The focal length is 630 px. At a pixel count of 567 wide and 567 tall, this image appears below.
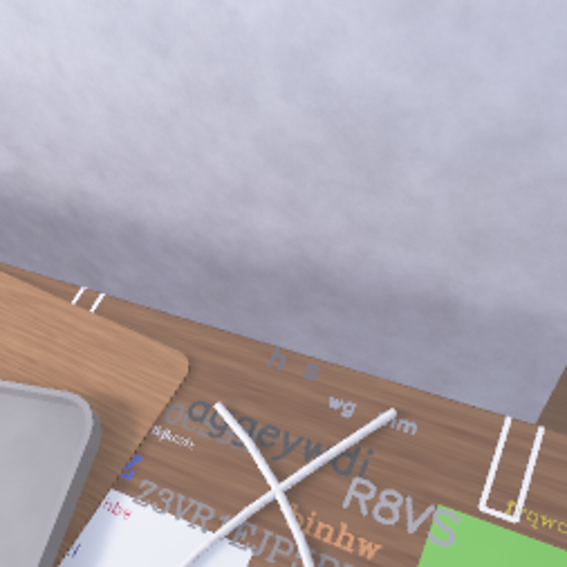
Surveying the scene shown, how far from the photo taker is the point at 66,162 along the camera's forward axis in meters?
0.929

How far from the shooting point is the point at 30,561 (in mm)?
306

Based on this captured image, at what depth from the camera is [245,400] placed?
35.6cm

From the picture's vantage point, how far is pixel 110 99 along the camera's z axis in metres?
0.785

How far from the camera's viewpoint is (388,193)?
0.722 meters

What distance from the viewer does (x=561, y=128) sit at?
22.96 inches

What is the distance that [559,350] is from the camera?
0.813 metres

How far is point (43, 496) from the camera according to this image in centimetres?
32.8
